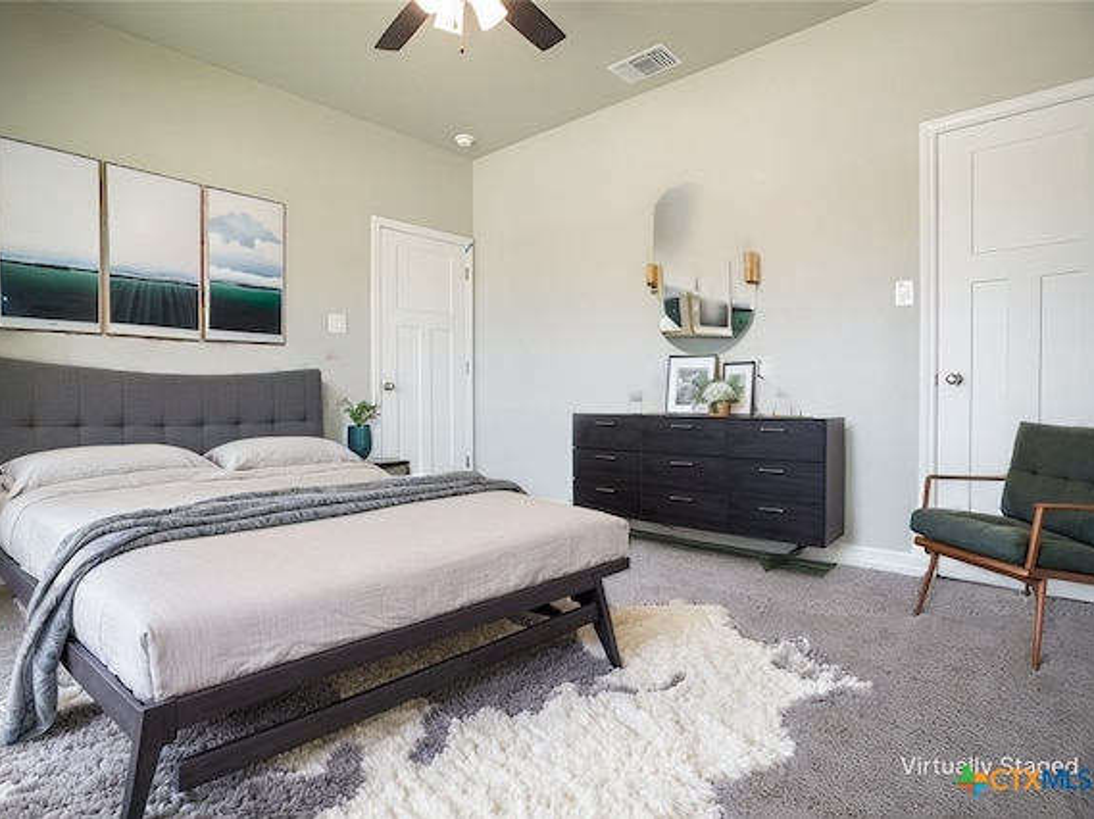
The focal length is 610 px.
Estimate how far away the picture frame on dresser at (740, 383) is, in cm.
372.9
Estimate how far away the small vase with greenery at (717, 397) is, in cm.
366.4
